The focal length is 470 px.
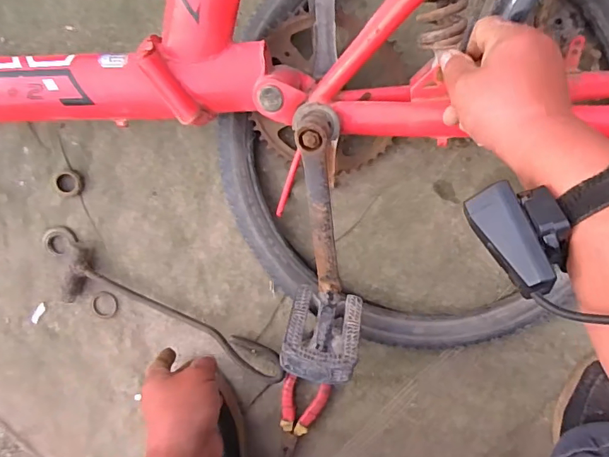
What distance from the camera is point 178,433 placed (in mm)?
381

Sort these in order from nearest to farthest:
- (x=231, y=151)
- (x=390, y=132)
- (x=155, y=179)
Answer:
(x=390, y=132) < (x=231, y=151) < (x=155, y=179)

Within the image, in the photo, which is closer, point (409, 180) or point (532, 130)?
point (532, 130)

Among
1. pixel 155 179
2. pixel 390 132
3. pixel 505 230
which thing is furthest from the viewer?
pixel 155 179

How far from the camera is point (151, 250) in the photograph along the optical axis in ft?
1.94

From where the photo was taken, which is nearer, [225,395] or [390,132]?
[390,132]

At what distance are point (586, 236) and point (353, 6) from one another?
39.4 centimetres

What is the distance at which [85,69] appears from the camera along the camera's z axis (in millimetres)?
470

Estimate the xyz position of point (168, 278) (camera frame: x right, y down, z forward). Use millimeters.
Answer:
(-169, 63, 593)

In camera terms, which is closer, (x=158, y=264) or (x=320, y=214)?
(x=320, y=214)

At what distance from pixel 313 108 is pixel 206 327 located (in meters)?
0.31

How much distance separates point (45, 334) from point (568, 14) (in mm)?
742

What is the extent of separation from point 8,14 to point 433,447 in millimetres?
724

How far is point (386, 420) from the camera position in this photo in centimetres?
58.1

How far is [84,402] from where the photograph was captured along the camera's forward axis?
62.5 centimetres

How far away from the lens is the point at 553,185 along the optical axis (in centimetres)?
27.6

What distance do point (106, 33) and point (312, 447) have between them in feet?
1.85

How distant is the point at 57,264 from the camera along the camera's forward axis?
605 mm

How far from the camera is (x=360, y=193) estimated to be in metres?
0.55

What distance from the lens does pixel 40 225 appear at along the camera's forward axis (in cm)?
60.4

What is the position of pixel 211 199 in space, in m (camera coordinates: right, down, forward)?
(-0.113, -0.035, 0.584)

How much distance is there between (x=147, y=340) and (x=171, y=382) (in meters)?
0.20

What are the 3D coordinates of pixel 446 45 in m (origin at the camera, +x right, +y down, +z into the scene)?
(0.122, -0.156, 0.402)
